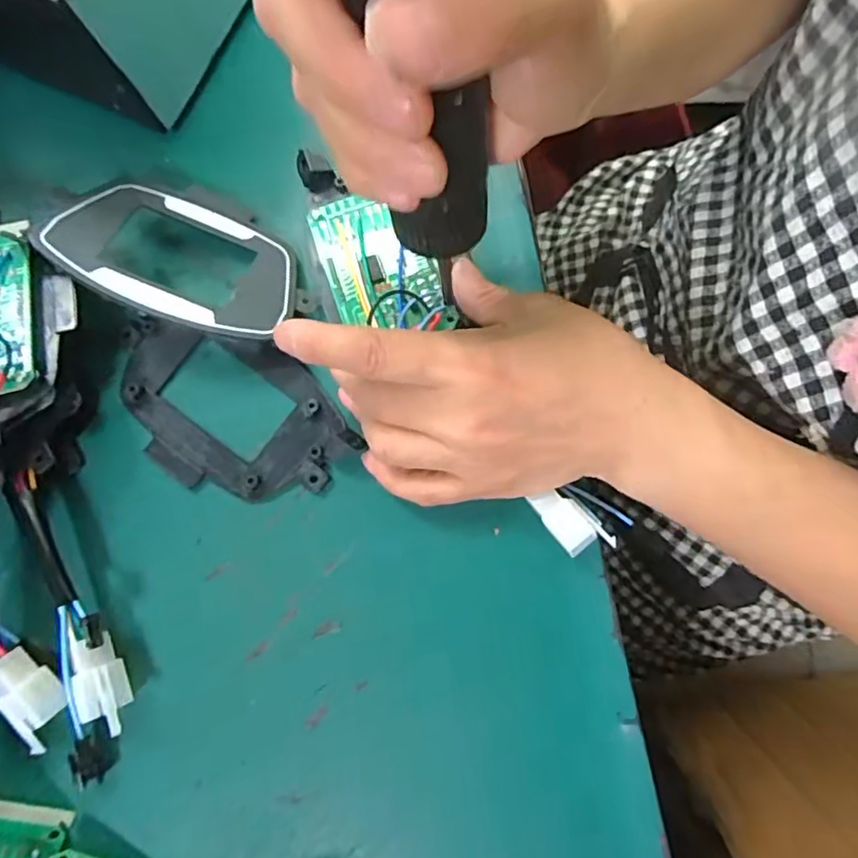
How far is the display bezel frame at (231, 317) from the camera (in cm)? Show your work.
Opposite edges: (50, 217), (292, 316)
Actual span ≈ 11.2 cm
Span in pixels = √((292 - 50)² + (316 - 217)²) = 261 px
Focal length ≈ 580 px
Distance from the camera = focal length × actual span / span in pixels = 580 × 11.2 / 261 = 24.9 cm
